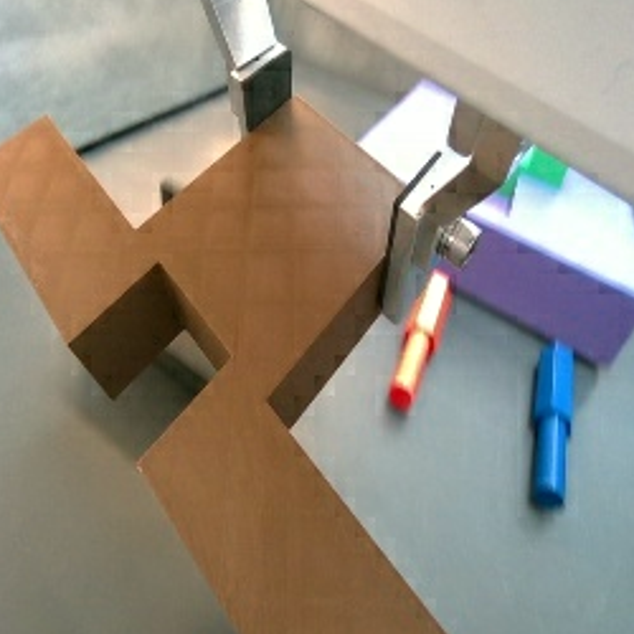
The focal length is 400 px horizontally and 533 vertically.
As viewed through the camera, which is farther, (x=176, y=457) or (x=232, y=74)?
(x=232, y=74)

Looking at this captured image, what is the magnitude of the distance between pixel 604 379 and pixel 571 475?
93mm

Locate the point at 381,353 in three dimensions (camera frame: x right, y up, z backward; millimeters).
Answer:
(45, -19, -276)

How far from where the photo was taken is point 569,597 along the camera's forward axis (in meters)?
0.20

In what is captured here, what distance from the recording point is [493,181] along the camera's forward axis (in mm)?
98

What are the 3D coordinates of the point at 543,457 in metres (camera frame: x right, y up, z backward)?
(0.130, -0.061, -0.229)

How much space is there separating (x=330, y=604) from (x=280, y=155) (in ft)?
0.35

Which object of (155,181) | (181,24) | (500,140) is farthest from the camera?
(181,24)

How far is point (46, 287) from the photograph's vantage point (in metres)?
0.12

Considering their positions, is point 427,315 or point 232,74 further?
point 427,315

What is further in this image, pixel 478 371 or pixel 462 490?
pixel 478 371

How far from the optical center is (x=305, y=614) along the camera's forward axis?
0.269ft

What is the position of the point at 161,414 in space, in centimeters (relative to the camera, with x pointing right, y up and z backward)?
(-8.7, -4.1, -21.8)

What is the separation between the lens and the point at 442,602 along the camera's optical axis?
0.609 ft

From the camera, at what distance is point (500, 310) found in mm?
320

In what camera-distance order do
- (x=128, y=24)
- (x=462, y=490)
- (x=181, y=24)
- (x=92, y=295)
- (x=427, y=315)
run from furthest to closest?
1. (x=181, y=24)
2. (x=128, y=24)
3. (x=427, y=315)
4. (x=462, y=490)
5. (x=92, y=295)

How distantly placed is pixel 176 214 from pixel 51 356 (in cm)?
15.5

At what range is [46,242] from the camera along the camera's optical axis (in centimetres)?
12.2

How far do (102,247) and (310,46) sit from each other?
578 millimetres

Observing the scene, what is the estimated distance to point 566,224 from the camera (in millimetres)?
317

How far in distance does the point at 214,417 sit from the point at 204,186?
0.210 ft

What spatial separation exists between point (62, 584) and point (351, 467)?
0.14 meters

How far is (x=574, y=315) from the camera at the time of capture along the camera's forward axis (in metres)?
0.29
